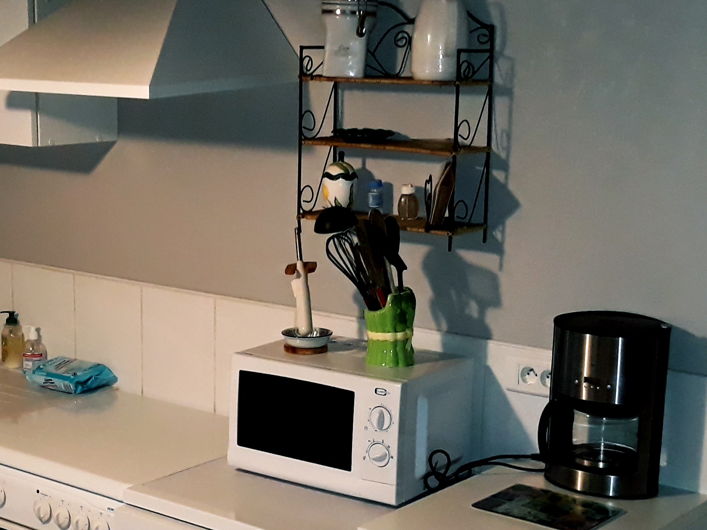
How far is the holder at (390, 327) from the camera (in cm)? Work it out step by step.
Edge pixels: (396, 288), (393, 367)
Real span ≈ 16.7 cm
Apparent span = √((396 − 393)² + (367 − 288)²) = 79 px
Focal length ≈ 1340 px
Depth = focal length × real span ÷ apparent span = 1340 × 16.7 ÷ 79 = 283.3 cm
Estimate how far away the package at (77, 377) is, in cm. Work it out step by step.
Edge pixels: (29, 370), (114, 384)
Real span ≈ 23.6 cm
Apparent span = √((114 − 29)² + (384 − 370)²) = 86 px
Depth = focal length × real span ÷ apparent span = 1340 × 23.6 ÷ 86 = 367.7 cm
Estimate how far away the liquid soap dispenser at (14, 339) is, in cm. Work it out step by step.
Edge pixels: (12, 309), (12, 369)
Real span ≈ 17.1 cm
Apparent span = 369 − 309 = 60 px
Depth = focal length × real span ÷ apparent span = 1340 × 17.1 ÷ 60 = 381.9 cm
